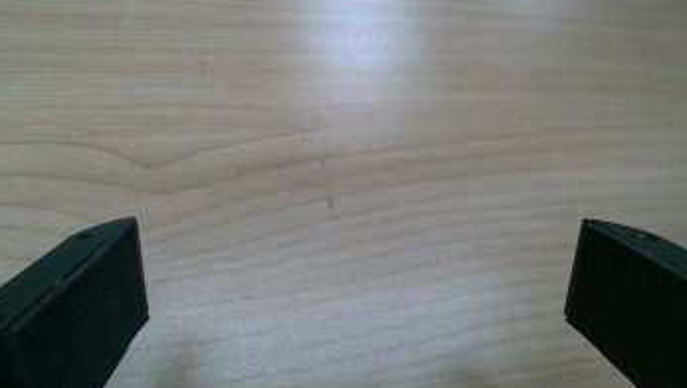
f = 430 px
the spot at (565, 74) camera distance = 19.7 centimetres
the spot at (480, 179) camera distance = 15.7 centimetres
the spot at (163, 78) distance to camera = 16.6 centimetres
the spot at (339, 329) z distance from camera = 11.9 centimetres
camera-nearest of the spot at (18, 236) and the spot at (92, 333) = the spot at (92, 333)
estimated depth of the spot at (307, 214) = 13.9 centimetres
